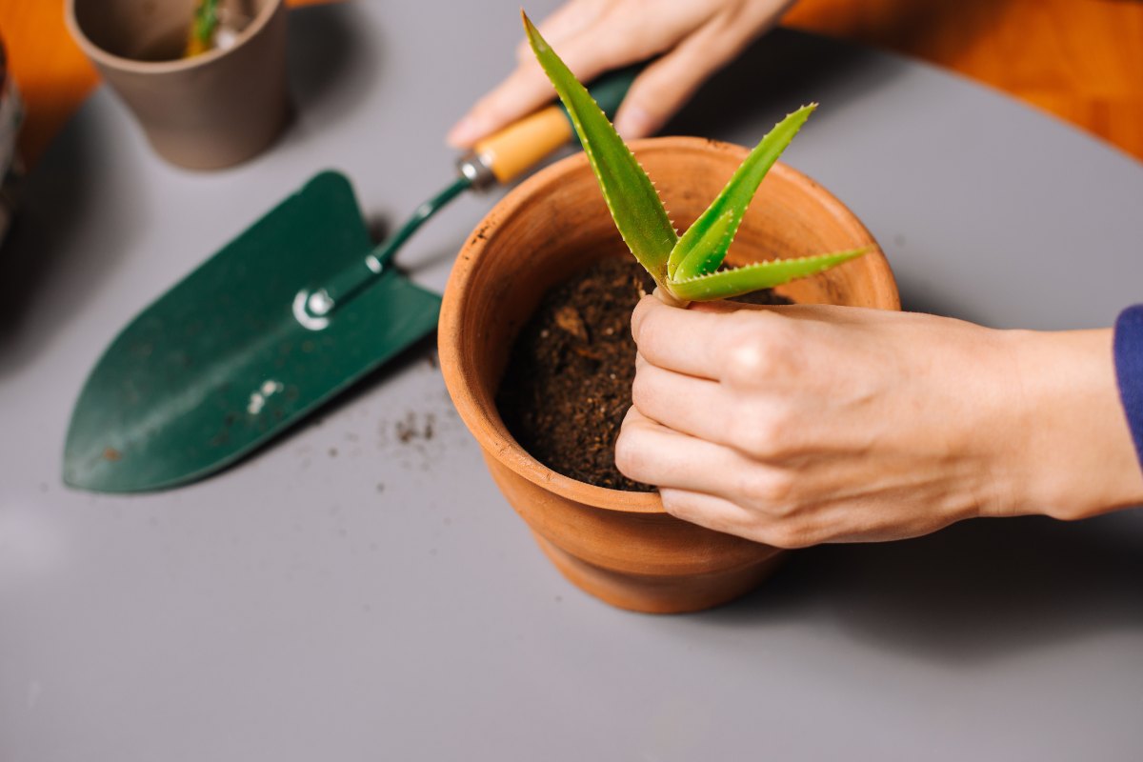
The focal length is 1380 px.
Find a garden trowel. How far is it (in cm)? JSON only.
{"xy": [273, 325], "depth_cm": 53.1}
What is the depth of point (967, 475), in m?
0.372
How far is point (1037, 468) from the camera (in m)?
0.372
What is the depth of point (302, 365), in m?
0.519
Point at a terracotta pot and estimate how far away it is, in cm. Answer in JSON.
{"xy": [559, 250], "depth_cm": 45.9}
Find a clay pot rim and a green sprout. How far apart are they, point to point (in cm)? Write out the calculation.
Clay pot rim: pixel (458, 301), depth ≈ 41.5 cm
Green sprout: pixel (651, 217), depth ≈ 37.3 cm
Gap in the image plane ≈ 5.9 cm
Depth gap = 41.5 - 37.3 = 4.2 cm
Distance = √(gap in the image plane² + depth gap²) = √(5.9² + 4.2²) = 7.2 cm
